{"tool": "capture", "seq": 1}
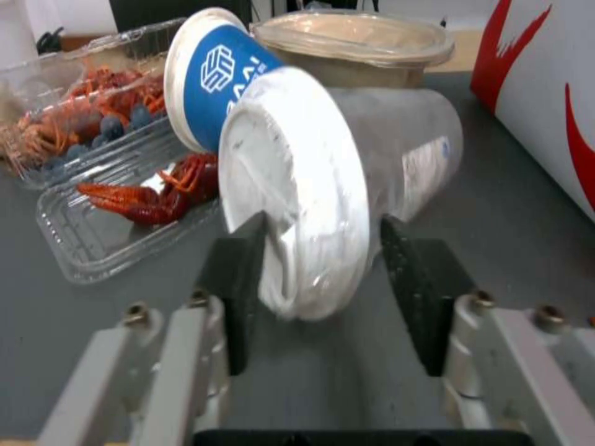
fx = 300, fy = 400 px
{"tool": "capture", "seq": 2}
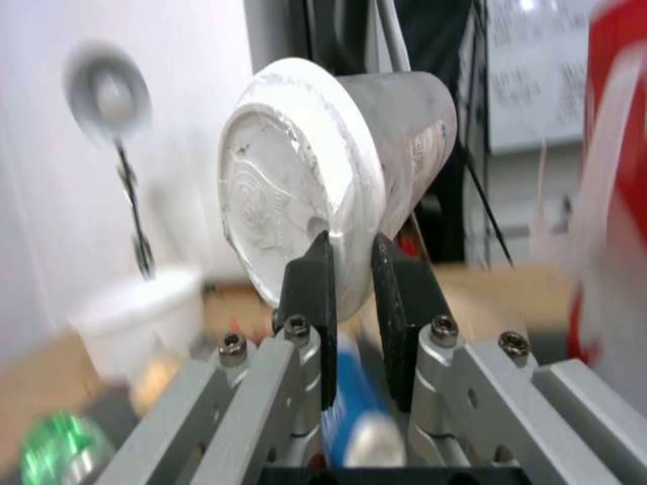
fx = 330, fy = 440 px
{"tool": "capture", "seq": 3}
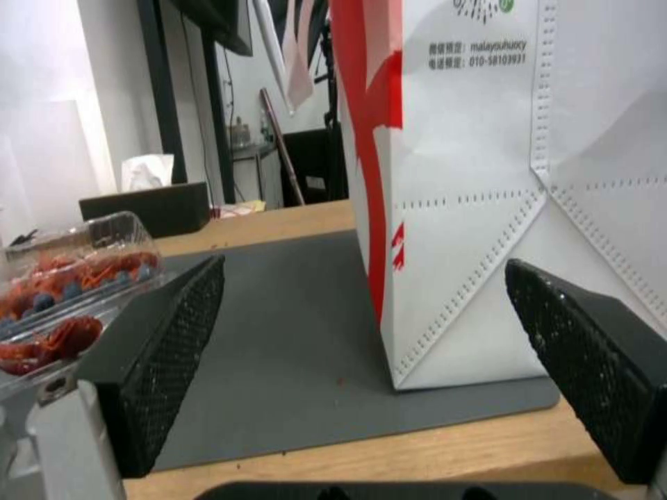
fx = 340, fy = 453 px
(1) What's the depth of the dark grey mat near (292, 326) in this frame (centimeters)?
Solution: It's about 33.0cm away.
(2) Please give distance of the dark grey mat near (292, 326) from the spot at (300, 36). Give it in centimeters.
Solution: They're about 19.9cm apart.
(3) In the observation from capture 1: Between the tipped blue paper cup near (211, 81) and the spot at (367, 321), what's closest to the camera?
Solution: It's the spot at (367, 321).
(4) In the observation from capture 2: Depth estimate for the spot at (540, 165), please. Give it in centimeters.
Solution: Depth: 232.3cm.
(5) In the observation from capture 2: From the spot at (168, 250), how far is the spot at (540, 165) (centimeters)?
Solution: Around 247.0cm, point to point.
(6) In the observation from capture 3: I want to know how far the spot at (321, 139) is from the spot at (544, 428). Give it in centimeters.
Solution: That's roughly 249.9cm.
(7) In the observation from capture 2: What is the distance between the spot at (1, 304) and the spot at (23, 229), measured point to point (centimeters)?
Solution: I get 19.0cm.
